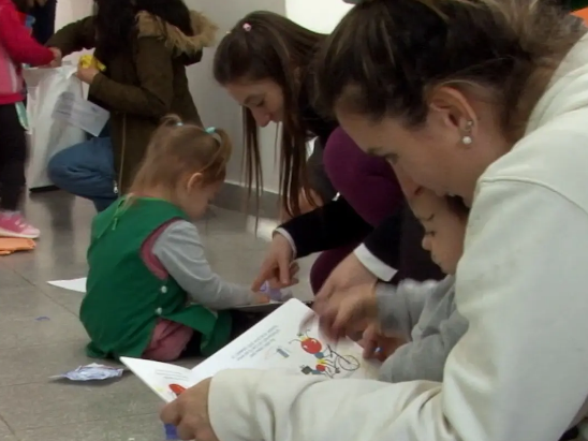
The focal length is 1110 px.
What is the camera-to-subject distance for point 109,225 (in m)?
1.97

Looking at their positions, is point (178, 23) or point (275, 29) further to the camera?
point (178, 23)

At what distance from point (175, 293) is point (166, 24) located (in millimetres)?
1378

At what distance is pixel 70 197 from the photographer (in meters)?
4.03

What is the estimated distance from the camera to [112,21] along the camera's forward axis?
10.2ft

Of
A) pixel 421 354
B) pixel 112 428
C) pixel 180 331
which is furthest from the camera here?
pixel 180 331

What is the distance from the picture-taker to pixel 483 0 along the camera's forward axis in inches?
30.7

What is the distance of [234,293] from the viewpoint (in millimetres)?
1946

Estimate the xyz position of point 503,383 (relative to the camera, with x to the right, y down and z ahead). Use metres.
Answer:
(0.12, 0.10, 0.67)

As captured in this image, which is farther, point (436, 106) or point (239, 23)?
point (239, 23)

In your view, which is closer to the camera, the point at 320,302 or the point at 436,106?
the point at 436,106

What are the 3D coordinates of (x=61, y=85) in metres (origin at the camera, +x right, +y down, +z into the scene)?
(-0.75, -0.44, 3.55)

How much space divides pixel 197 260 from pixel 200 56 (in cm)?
145

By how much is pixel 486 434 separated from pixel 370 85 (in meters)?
0.25

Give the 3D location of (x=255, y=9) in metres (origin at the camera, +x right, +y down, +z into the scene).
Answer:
(-0.12, -0.64, 3.40)

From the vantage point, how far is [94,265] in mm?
1949

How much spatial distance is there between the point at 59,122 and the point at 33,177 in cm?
43

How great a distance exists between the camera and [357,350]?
1.27m

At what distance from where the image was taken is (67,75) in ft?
11.6

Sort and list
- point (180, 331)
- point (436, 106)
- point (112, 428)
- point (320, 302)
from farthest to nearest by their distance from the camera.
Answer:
1. point (180, 331)
2. point (112, 428)
3. point (320, 302)
4. point (436, 106)

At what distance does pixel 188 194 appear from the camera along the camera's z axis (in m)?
1.98

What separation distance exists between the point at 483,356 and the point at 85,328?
57.6 inches

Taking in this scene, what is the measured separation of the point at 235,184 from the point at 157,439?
216 centimetres
